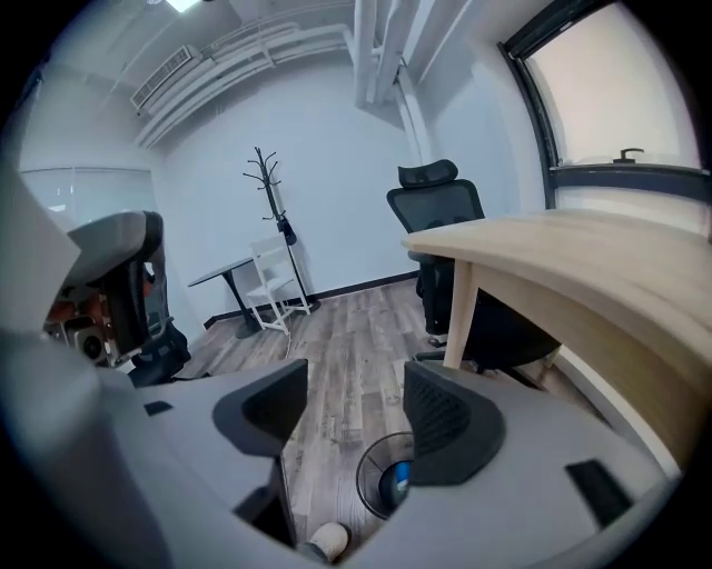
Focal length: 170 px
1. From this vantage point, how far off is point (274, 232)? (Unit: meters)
1.66m
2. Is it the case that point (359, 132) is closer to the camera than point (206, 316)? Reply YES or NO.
YES
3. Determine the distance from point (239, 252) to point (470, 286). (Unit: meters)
2.14m
